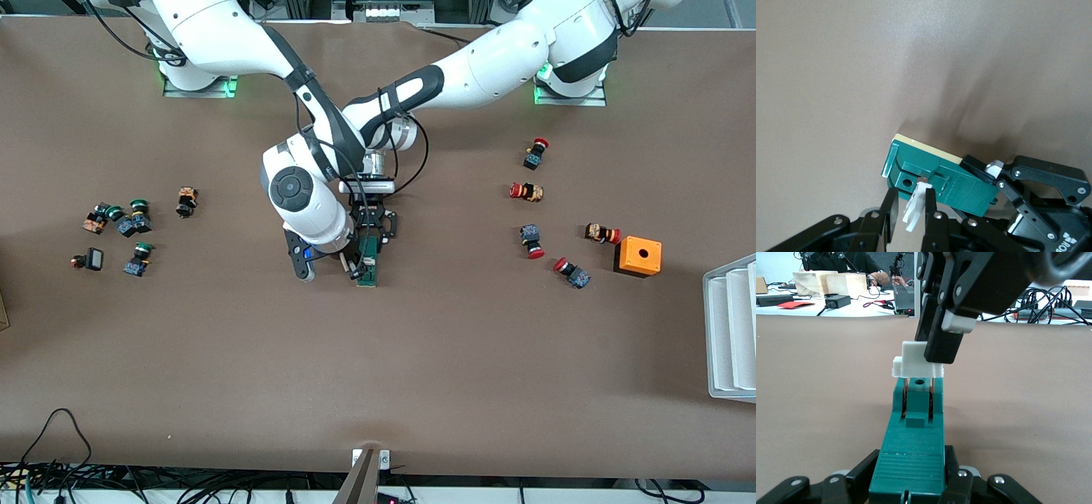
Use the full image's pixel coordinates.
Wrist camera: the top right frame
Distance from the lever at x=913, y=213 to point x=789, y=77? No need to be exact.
~19 centimeters
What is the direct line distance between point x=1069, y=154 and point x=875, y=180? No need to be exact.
~22 centimeters
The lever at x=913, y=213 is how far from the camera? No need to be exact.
~16 centimeters
